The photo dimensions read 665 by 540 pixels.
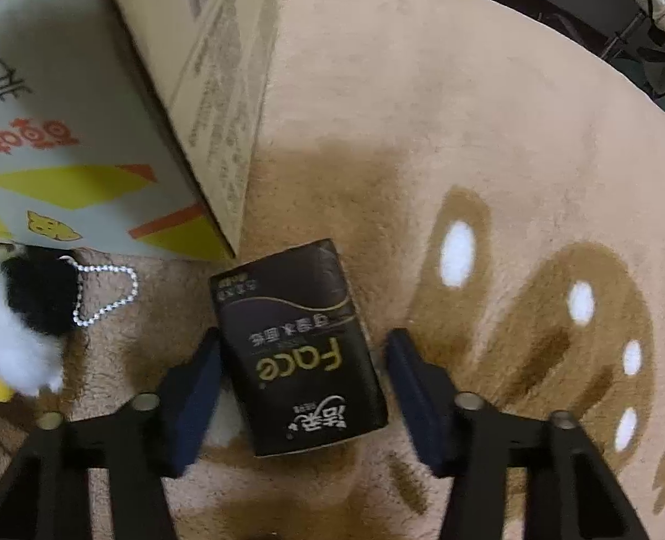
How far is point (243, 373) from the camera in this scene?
102 millimetres

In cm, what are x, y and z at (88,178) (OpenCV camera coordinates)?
(-5.0, -1.8, 5.5)

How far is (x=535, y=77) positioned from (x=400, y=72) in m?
0.107

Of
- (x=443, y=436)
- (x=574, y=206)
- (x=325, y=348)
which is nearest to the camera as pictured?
(x=443, y=436)

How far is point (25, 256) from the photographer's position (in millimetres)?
95

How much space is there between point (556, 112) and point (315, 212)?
174mm

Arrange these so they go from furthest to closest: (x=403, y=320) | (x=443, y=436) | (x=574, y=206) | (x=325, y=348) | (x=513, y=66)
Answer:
(x=513, y=66) > (x=574, y=206) > (x=403, y=320) > (x=325, y=348) > (x=443, y=436)

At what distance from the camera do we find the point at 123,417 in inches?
2.59

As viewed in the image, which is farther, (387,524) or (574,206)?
(574,206)

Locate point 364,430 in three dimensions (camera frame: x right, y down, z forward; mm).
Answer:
(10, 48, 95)

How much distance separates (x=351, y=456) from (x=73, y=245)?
0.432 ft

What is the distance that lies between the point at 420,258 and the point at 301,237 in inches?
1.85

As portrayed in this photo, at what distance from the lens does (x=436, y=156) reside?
5.70 inches

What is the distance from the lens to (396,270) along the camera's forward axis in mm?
129

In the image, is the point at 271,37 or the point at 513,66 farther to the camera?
the point at 513,66

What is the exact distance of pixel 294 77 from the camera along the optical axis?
0.149 meters

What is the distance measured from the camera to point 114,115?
0.039m

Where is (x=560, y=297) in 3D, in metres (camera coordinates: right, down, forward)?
(0.112, 0.015, 0.140)

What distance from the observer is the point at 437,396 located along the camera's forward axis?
8.3 cm

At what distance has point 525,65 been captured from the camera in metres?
0.175

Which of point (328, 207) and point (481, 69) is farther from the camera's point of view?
point (481, 69)

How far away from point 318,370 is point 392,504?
75mm
